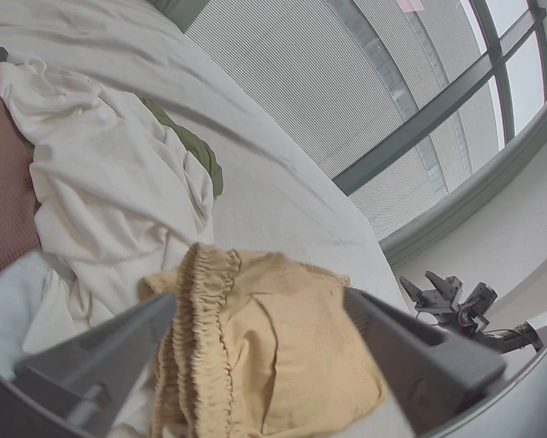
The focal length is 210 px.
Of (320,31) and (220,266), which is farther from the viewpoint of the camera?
(320,31)

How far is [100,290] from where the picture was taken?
3.80 inches

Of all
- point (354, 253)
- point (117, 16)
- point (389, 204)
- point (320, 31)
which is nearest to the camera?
point (117, 16)

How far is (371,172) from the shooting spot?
50.95 inches

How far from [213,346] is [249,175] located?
329 millimetres

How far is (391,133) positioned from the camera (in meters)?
1.248

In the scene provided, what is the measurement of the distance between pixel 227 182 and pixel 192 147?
0.097 metres

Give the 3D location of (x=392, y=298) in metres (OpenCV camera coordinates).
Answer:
(0.493, 0.341, 0.809)

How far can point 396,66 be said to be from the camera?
934 mm

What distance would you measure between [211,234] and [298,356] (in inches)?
5.83

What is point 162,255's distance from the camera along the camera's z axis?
0.453ft

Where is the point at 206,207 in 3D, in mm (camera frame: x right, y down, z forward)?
(-68, -10, 208)

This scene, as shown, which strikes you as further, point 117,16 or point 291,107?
point 291,107

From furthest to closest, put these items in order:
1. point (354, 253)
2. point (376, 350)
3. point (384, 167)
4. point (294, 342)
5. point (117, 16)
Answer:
point (384, 167), point (354, 253), point (117, 16), point (294, 342), point (376, 350)

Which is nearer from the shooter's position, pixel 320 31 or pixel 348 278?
pixel 348 278

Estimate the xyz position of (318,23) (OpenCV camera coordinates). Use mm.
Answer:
(255, -961, 776)

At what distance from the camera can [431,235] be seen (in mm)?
1670

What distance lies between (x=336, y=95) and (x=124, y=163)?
1228 mm

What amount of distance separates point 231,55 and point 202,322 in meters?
1.139

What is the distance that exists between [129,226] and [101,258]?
2.8 centimetres

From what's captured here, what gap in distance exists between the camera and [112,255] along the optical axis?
0.107m

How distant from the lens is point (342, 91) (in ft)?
3.420

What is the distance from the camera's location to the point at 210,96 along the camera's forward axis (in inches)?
17.88
